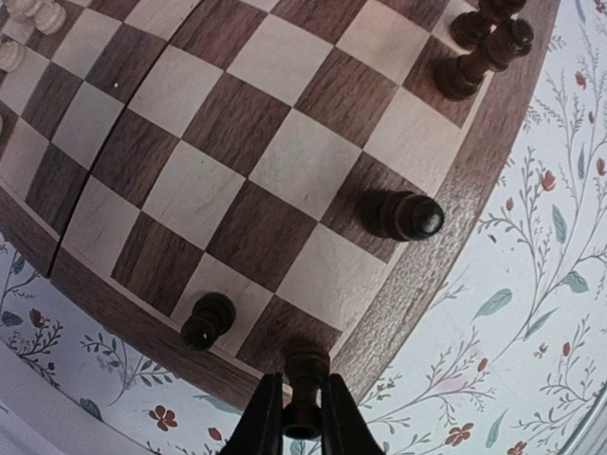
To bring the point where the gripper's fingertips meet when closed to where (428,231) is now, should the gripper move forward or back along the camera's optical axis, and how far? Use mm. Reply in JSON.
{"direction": "back", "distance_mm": 19}

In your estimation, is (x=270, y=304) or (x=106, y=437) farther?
(x=106, y=437)

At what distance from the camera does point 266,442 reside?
5.8 cm

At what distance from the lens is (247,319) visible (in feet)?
0.38

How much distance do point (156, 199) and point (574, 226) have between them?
215 mm

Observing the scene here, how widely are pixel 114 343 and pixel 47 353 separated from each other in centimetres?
5.5

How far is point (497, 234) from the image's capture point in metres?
0.14

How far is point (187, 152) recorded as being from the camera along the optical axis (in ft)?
0.37

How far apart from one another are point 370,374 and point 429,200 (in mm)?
79

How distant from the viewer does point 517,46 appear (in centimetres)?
6.9

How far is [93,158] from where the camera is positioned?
0.362 ft

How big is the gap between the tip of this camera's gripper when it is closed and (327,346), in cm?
2.6

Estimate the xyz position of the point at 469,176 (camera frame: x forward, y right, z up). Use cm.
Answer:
(11.5, 6.6, 1.8)

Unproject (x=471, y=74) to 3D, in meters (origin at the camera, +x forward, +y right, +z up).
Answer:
(0.095, 0.060, 0.052)

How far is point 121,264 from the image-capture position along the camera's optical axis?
0.11 meters

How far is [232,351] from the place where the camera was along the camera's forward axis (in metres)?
0.12

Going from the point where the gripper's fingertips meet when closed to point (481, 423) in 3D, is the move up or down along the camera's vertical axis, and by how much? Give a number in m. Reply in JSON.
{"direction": "down", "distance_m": 0.068}

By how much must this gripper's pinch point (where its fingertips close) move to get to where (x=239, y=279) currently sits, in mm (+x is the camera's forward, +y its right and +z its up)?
(21, -22, 31)

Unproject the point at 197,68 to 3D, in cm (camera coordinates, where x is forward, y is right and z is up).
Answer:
(11.0, -3.9, 5.9)

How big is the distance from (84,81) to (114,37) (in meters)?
0.02

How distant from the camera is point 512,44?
0.07 m

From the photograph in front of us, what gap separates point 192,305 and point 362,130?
91 millimetres

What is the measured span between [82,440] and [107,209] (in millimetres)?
160

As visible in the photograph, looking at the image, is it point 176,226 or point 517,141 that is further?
point 517,141
